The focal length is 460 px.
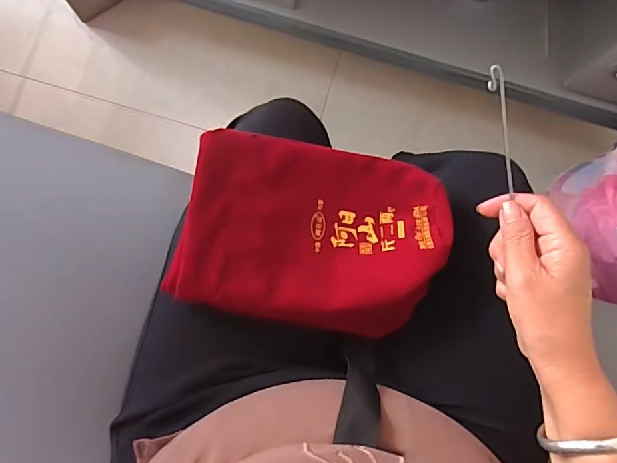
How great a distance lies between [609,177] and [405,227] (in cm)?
43.3

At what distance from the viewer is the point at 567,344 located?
304mm

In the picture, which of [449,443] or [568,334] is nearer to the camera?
[568,334]

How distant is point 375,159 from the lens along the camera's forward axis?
0.431 metres

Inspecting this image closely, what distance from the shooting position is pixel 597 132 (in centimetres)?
81.5

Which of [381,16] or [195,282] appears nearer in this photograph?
[195,282]

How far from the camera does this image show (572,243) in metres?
0.312

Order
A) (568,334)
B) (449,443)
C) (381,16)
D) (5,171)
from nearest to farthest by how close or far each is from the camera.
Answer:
1. (568,334)
2. (449,443)
3. (5,171)
4. (381,16)

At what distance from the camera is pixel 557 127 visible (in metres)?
0.850

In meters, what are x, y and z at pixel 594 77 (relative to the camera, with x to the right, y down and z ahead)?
(0.477, -0.257, 0.766)

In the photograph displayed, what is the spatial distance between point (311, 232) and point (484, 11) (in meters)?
0.728

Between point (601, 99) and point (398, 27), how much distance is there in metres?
0.391

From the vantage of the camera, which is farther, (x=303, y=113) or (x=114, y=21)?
(x=114, y=21)

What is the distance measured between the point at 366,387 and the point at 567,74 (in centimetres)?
71.8

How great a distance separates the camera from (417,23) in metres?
0.916

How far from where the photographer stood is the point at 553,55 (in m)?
0.820

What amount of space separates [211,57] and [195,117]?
0.428ft

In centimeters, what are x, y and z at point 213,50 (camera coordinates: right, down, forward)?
(-19.6, -37.4, 94.9)

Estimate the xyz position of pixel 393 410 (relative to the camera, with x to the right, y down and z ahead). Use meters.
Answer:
(0.065, 0.135, 0.347)

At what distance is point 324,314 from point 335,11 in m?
0.686

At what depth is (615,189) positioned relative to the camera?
643 millimetres

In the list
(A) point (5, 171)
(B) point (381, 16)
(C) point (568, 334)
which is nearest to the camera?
(C) point (568, 334)

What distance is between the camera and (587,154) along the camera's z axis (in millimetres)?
830
